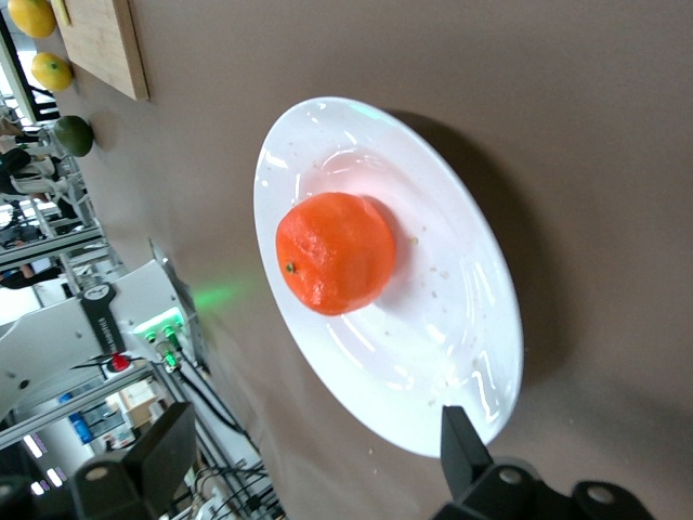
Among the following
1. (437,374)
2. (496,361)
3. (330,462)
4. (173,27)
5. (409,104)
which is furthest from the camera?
(330,462)

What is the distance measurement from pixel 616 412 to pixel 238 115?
13.22 inches

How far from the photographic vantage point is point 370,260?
23.0 centimetres

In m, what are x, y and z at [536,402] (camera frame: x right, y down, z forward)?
(0.097, 0.073, 0.216)

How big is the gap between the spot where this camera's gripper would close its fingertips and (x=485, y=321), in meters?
0.09

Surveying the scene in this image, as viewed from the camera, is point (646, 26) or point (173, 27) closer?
point (646, 26)

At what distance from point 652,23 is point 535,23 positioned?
0.04m

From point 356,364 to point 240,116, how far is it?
22.7 centimetres

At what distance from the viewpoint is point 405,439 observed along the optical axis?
266 millimetres

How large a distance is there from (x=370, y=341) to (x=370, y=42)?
7.54 inches

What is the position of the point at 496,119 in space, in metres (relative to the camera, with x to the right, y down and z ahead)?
(0.064, -0.062, 0.181)

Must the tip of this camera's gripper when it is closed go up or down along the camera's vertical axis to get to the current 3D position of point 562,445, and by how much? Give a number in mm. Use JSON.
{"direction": "down", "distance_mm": 34}

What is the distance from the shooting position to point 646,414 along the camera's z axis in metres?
0.17

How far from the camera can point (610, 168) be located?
153 millimetres

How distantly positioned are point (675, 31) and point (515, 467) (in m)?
0.14

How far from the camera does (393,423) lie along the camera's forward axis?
0.908 ft

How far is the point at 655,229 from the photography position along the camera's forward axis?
0.15 m

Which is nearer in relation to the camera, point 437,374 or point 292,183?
point 437,374

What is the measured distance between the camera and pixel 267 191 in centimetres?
29.7

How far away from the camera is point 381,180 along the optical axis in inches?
9.38

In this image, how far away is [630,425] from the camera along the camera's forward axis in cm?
18.0

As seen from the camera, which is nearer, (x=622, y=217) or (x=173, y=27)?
(x=622, y=217)

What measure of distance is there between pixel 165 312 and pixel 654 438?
2.358ft

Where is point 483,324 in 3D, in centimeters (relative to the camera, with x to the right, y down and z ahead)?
(6.3, 3.0, 19.7)

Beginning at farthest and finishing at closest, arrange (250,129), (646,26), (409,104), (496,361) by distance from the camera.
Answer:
1. (250,129)
2. (409,104)
3. (496,361)
4. (646,26)

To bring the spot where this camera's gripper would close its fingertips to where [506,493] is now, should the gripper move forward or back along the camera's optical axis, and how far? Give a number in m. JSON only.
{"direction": "back", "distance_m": 0.066}

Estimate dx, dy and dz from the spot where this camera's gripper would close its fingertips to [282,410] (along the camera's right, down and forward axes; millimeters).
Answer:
(-75, 130, 371)
